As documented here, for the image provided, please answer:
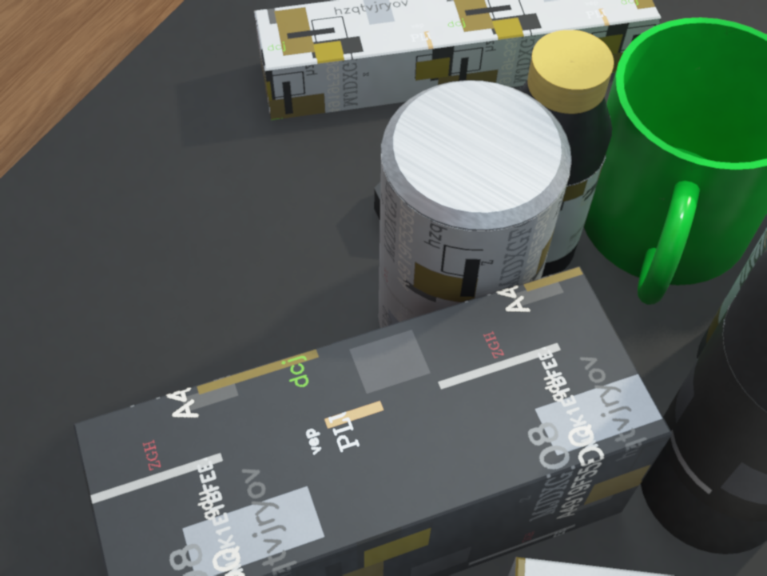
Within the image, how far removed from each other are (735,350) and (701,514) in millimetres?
95

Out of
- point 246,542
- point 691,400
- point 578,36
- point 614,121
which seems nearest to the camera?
point 246,542

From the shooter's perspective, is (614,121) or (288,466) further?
(614,121)

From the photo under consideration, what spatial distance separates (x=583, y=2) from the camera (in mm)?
505

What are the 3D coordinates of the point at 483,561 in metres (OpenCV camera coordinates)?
(0.039, 0.106, 0.391)

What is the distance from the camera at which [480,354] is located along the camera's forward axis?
35.1cm

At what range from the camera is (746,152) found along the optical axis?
470 millimetres

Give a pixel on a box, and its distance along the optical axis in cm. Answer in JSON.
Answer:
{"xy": [383, 447], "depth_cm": 33.2}

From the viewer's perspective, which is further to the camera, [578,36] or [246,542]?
[578,36]

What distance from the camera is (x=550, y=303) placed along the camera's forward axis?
14.26 inches

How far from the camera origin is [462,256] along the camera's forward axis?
0.347 meters

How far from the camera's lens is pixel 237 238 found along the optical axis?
18.60 inches

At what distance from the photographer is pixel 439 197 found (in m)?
0.335

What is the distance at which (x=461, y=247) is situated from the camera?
0.343 meters

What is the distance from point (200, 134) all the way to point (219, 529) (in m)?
0.246

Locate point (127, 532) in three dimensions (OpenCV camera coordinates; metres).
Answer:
(-0.081, 0.077, 0.316)

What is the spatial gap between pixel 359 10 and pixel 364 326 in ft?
0.537

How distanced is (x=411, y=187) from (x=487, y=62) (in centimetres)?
18.9
